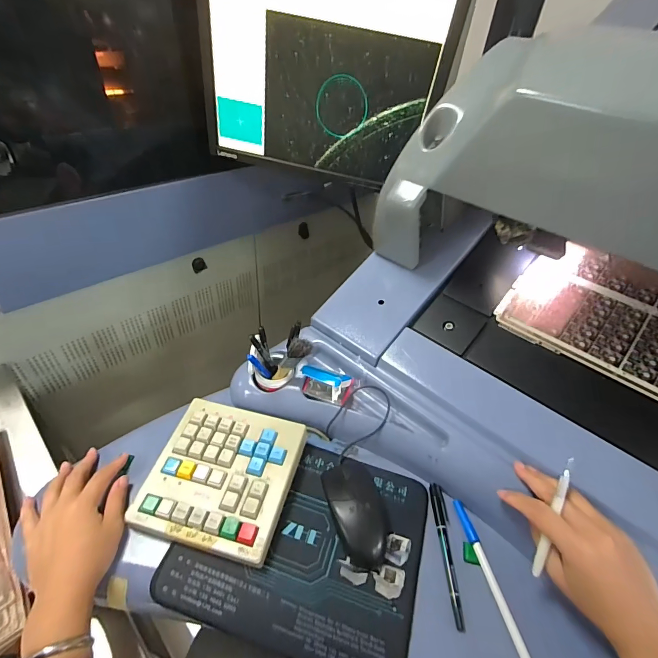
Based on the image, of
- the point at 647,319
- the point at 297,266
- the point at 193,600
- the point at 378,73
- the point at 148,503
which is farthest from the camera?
the point at 297,266

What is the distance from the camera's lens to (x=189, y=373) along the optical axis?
1.054m

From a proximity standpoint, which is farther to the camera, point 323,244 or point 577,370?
point 323,244

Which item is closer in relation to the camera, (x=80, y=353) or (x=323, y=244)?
(x=80, y=353)

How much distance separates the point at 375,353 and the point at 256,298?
647 millimetres

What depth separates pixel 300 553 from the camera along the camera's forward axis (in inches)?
15.86

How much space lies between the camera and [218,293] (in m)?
1.002

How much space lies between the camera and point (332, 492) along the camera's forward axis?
0.427 meters

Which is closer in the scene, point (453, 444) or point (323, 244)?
point (453, 444)

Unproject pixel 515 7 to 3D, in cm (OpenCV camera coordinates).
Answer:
(44.8, -77.4, 90.4)

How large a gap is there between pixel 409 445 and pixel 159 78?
1.726 m

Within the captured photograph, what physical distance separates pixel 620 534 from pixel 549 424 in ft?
0.382

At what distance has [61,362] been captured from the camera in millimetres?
799

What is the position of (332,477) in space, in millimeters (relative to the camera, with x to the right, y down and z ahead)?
(4, 174, 441)

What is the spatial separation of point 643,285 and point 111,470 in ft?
2.332

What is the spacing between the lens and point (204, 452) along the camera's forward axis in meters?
0.452

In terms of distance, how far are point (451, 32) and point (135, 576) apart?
758 mm

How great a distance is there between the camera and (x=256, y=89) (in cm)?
60.3

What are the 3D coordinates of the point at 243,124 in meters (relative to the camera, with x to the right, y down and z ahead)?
(-0.146, -0.350, 0.645)

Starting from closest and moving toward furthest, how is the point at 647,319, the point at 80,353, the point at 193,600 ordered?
the point at 193,600, the point at 647,319, the point at 80,353

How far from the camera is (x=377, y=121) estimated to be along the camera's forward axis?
59.3 centimetres

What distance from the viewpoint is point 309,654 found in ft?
1.151

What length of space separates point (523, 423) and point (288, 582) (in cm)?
31.4
